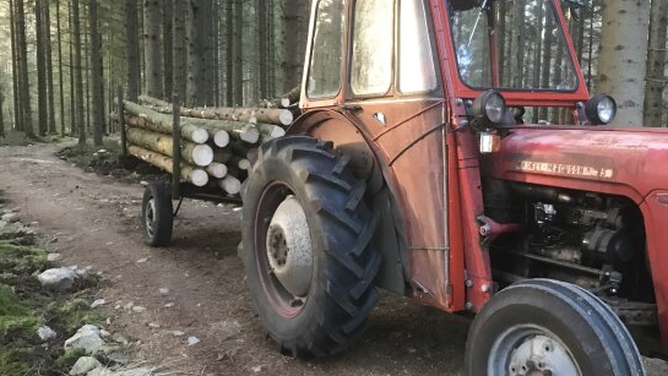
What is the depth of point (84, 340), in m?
4.301
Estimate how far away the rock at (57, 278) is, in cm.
552.3
